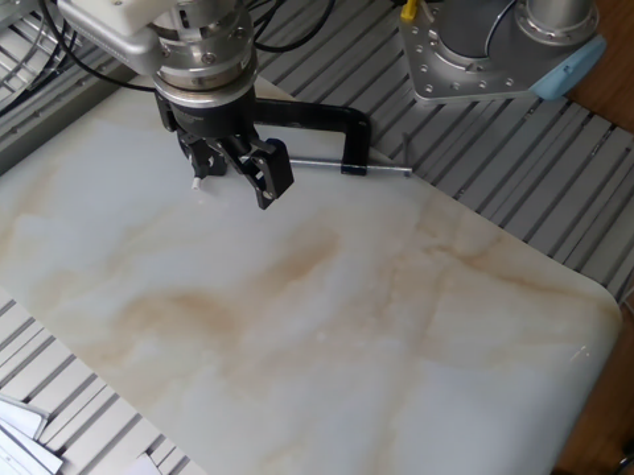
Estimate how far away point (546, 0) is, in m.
0.789
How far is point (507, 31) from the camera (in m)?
0.893
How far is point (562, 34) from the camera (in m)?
0.824
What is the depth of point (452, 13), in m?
0.949
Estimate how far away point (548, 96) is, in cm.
90.5
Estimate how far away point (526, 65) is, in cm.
88.8
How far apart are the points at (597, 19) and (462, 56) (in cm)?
22.3
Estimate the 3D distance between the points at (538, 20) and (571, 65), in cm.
8.0
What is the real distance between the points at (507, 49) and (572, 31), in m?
0.106
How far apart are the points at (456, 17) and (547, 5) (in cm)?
18.3
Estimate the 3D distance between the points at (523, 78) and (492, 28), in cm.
8.8
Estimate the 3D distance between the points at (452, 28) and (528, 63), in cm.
15.2
